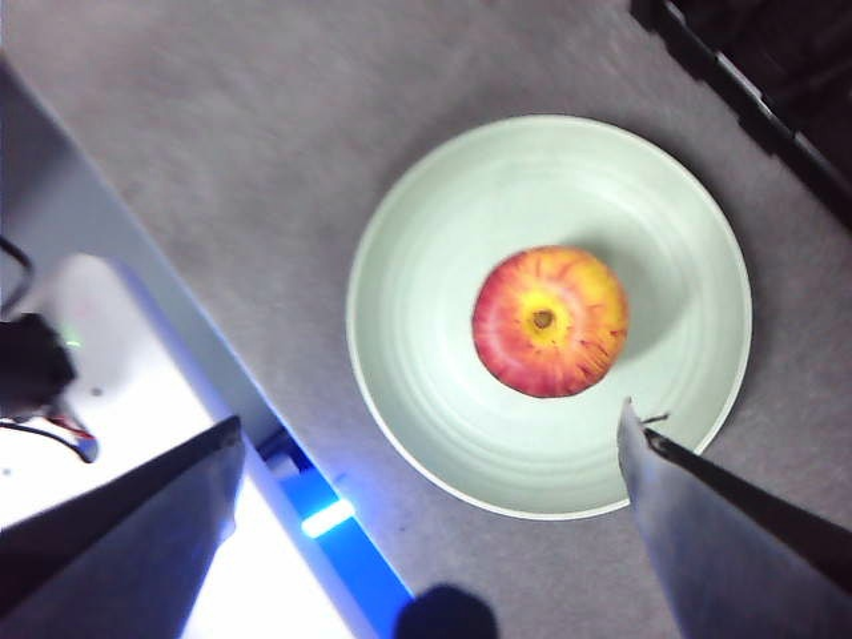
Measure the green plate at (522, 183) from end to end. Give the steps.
Real size ≈ 20.0 cm
Edge pixels: (384, 430), (711, 199)
Size in pixels = sqrt((711 - 384)^2 + (430 - 199)^2) = 400 px
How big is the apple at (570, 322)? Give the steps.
Real size ≈ 6.8 cm
Edge pixels: (473, 322), (627, 322)
Size in pixels = 627 - 473 = 154 px
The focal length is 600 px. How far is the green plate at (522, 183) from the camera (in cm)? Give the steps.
Distance from the camera = focal length * real size / size in pixels = 600 * 20.0 / 400 = 30.0 cm
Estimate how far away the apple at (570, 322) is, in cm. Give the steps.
Distance from the camera = focal length * real size / size in pixels = 600 * 6.8 / 154 = 26.5 cm
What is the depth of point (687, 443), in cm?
29.1
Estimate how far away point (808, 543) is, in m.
0.074
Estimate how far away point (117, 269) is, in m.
0.397
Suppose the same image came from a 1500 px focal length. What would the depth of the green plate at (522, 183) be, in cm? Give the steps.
Distance from the camera = focal length * real size / size in pixels = 1500 * 20.0 / 400 = 75.0 cm
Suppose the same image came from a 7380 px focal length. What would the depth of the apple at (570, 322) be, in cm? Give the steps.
Distance from the camera = focal length * real size / size in pixels = 7380 * 6.8 / 154 = 325.9 cm
